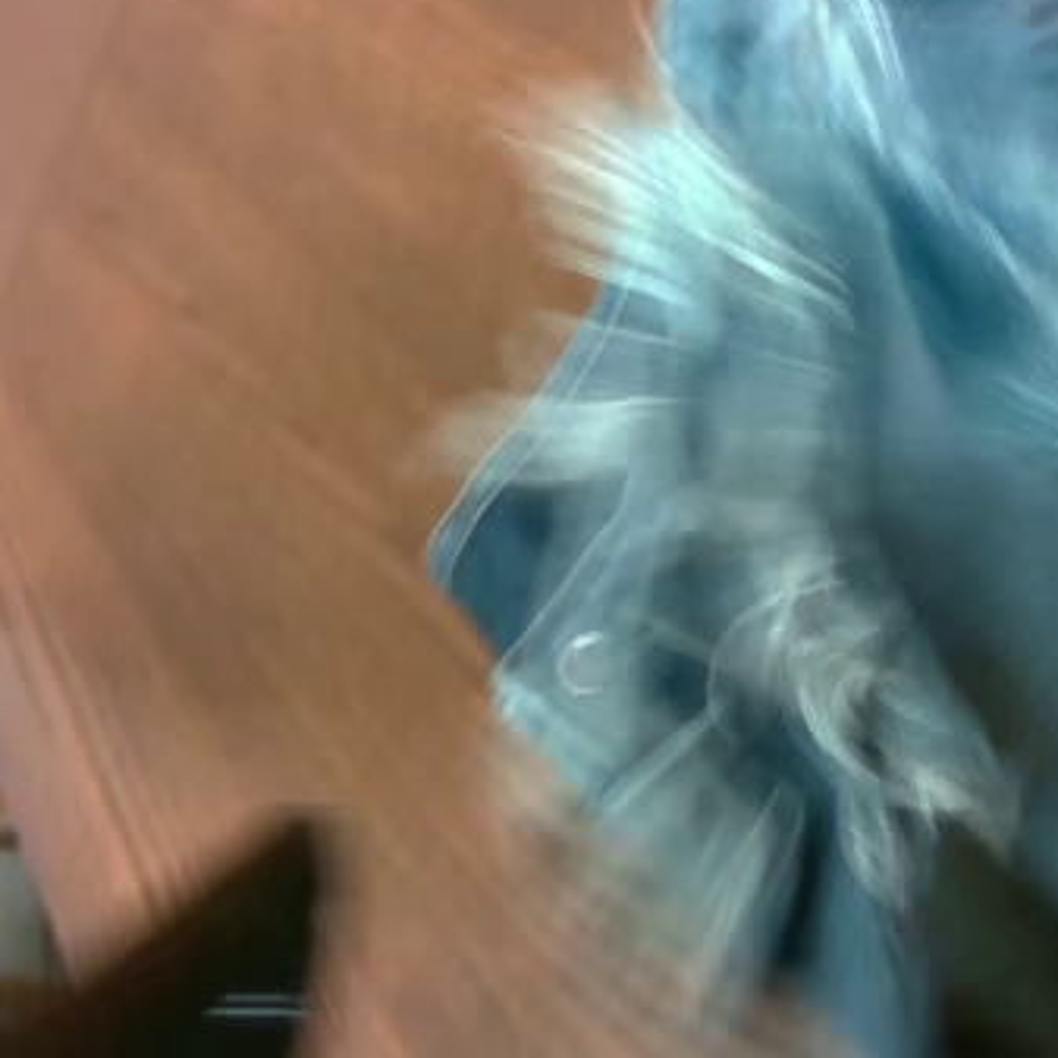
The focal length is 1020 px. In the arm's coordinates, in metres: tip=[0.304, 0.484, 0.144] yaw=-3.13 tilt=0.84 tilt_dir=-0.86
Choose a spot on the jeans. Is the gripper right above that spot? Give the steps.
Jeans: at (1043, 510)
Where the gripper would land: (1032, 756)
Gap right in the picture ≈ 0.005 m
Gap up in the picture ≈ 0.052 m
Picture right, in the arm's axes = (cos(yaw), sin(yaw)) = (cos(-3.13), sin(-3.13)) = (-1.000, -0.012)
Picture up, in the arm's axes = (-sin(yaw), cos(yaw)) = (0.012, -1.000)
Move = gap right * picture right + gap up * picture up = 0.005 * (-1.000, -0.012) + 0.052 * (0.012, -1.000) = (-0.004, -0.052) m
New position = tip + move = (0.304, 0.484) + (-0.004, -0.052) = (0.300, 0.432) m
Length of the move = sqrt((-0.004)^2 + (-0.052)^2) = 0.052 m
Lined up (within 0.02 m)? 0.052 >= 0.02, so no
